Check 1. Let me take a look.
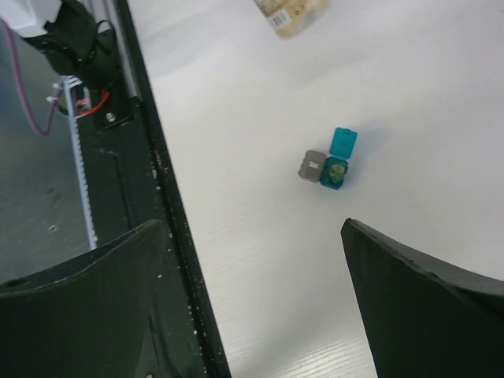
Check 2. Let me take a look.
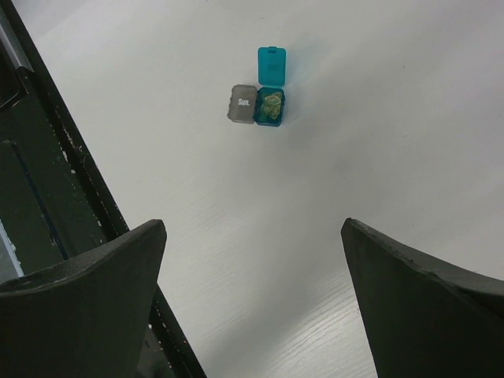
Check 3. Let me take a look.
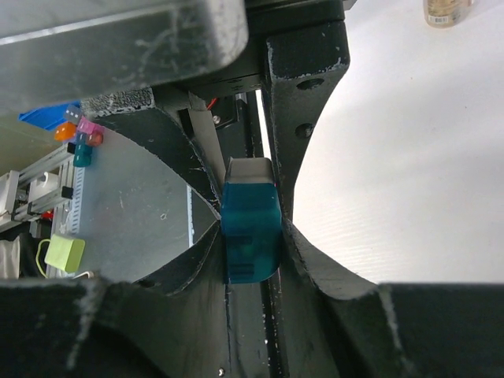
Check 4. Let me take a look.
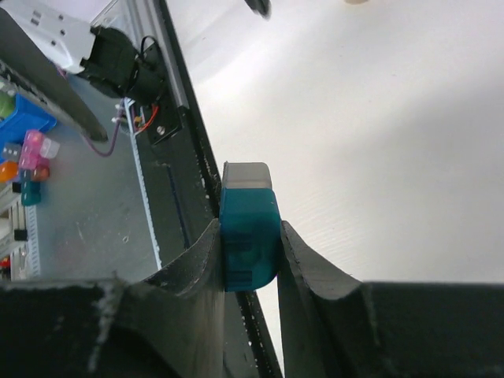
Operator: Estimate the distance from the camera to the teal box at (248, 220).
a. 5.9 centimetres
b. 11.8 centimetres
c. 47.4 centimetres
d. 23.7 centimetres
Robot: b.
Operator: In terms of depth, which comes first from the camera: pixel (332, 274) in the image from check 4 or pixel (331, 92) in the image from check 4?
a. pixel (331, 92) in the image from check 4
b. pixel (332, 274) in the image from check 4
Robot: b.
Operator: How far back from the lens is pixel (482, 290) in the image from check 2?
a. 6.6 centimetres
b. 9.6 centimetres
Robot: a.
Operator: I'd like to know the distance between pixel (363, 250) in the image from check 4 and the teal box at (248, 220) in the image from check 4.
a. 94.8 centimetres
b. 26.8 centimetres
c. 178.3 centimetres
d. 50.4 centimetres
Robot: b.
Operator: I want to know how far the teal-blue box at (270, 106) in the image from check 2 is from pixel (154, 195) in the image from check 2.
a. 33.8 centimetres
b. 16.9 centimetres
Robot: b.
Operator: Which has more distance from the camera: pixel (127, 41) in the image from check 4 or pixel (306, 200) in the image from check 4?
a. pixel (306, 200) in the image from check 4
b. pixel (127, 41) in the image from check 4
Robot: b.
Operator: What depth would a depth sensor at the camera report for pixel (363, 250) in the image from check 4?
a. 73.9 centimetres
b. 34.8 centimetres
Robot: b.
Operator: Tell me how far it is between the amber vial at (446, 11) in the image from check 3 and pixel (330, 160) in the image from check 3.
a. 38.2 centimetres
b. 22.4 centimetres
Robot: b.
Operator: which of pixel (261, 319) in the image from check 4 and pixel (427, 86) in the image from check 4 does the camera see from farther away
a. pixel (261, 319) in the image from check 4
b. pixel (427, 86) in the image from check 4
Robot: a.
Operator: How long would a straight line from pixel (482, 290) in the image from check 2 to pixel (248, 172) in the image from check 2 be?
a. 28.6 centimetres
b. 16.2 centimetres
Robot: a.
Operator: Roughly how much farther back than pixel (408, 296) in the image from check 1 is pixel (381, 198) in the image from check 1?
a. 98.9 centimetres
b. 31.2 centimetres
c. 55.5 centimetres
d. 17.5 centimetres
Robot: b.
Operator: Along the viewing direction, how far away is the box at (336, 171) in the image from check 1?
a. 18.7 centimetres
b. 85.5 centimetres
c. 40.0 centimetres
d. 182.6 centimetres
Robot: c.
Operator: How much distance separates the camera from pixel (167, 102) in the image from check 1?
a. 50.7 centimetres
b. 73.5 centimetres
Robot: a.
